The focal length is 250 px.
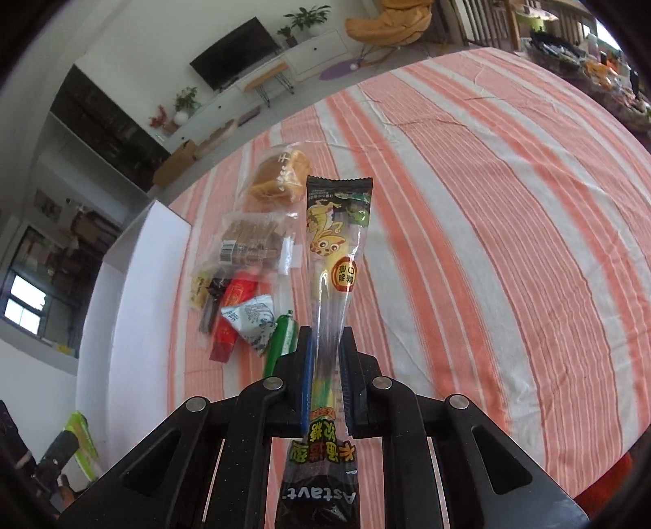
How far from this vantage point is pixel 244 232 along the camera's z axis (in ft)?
0.939

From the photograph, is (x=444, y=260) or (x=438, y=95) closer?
(x=444, y=260)

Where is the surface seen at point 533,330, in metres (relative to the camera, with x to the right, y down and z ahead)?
(0.160, 0.047, 0.134)

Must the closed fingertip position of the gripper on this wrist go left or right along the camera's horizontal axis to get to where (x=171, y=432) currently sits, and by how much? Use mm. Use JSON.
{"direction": "left", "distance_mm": 44}

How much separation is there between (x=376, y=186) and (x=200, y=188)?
44.8 centimetres

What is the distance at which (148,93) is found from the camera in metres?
1.847

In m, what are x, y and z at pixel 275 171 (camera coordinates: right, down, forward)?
(-0.059, -0.123, 0.297)

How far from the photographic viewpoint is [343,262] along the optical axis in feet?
0.385

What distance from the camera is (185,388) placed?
269 millimetres

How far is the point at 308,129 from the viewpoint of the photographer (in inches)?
16.10

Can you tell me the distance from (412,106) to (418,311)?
320 mm

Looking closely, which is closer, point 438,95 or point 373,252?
point 373,252

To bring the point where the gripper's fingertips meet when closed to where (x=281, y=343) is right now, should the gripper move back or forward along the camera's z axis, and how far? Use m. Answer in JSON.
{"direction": "forward", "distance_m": 0.090}

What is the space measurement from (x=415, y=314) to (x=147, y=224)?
436mm

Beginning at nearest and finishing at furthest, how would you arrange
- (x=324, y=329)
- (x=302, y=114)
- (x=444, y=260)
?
(x=324, y=329)
(x=444, y=260)
(x=302, y=114)

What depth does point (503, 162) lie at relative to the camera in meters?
0.203

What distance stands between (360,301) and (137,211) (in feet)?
13.095

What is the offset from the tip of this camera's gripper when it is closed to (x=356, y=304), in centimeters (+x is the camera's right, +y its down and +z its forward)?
(2.9, -0.4, 8.9)

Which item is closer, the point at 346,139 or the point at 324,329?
the point at 324,329

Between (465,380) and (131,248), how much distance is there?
2.087 feet

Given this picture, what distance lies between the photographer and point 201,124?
2.293 meters

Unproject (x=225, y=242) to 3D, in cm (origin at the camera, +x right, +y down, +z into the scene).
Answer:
(-11.8, -3.2, 28.8)

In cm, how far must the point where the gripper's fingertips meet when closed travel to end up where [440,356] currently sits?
9.9

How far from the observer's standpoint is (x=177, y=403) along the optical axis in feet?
0.868

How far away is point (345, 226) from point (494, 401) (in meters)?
0.161

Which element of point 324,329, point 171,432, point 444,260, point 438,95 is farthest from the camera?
point 438,95

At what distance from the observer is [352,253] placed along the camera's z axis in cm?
11.9
